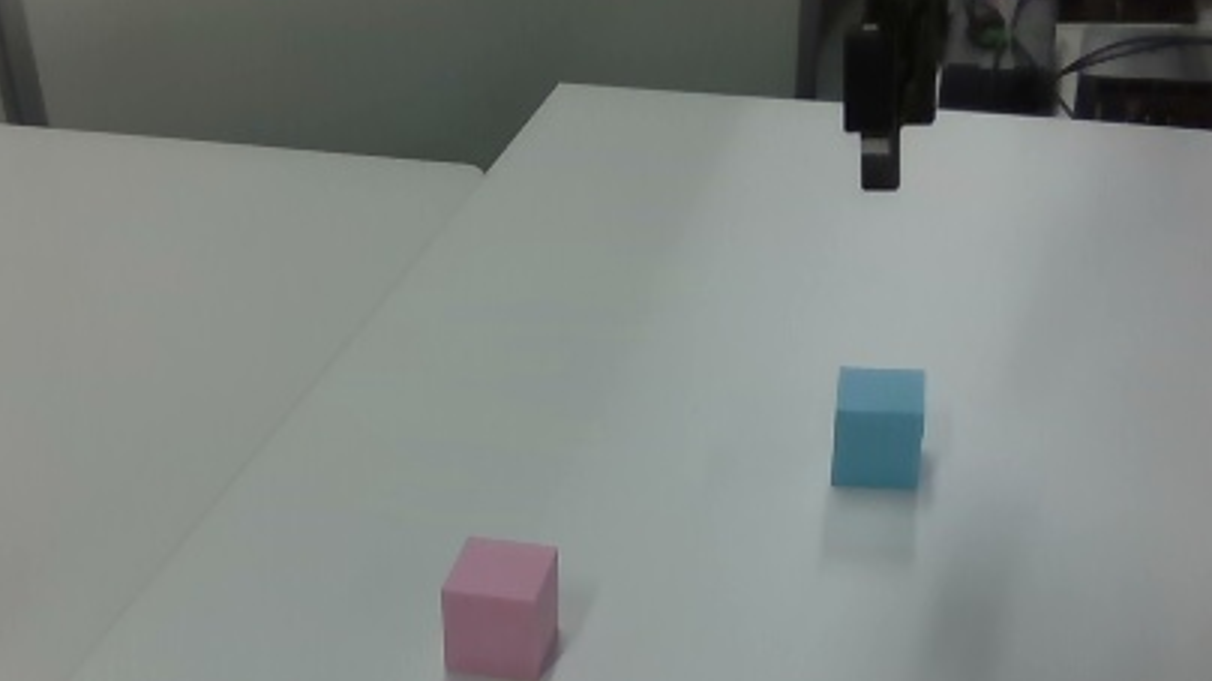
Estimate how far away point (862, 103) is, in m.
1.046
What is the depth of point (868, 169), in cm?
106.1
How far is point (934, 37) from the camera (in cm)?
108.3
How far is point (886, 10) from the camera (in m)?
1.020
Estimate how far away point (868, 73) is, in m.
1.013
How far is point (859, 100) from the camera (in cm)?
104.7
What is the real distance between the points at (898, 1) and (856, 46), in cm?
4.2
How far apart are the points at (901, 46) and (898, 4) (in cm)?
2.5
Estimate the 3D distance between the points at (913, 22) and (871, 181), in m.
0.090
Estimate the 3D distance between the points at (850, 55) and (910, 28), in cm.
5.3
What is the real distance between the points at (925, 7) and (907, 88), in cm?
5.5
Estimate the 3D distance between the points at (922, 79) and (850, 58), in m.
0.128
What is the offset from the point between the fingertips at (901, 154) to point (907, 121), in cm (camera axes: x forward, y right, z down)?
3.2, 1.2, -2.8
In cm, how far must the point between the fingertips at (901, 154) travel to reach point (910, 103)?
4.6
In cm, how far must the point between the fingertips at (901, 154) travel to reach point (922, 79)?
5.2
